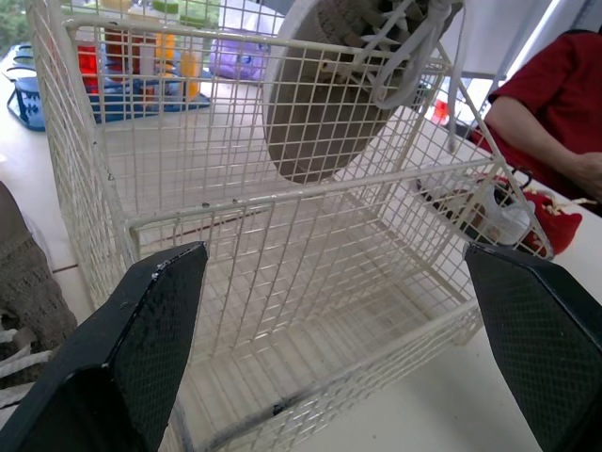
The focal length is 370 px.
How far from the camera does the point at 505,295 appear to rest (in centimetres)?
8.2

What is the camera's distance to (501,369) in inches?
3.30

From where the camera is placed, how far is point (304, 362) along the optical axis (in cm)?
24.8

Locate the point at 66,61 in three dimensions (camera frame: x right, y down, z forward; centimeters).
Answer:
(-8.5, -5.8, 13.0)

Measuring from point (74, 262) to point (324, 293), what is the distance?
18.6 cm

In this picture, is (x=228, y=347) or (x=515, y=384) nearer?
(x=515, y=384)

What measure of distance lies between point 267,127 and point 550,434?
24.2 cm

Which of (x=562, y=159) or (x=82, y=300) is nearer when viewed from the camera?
(x=82, y=300)

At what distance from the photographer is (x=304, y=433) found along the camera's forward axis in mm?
199

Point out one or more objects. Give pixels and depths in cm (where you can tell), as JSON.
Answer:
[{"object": "basket", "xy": [310, 283]}, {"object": "red sleeve", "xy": [532, 85], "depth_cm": 90.2}]

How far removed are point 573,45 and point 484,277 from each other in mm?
1082

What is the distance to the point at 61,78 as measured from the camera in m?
0.15

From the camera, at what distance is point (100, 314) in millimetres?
63

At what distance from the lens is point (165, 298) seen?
73mm

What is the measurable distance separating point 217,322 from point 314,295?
0.08 m

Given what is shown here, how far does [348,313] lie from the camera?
0.29 metres

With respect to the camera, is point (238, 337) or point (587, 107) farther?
point (587, 107)

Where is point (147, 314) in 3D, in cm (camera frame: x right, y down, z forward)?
(-2.8, 1.6, 6.5)
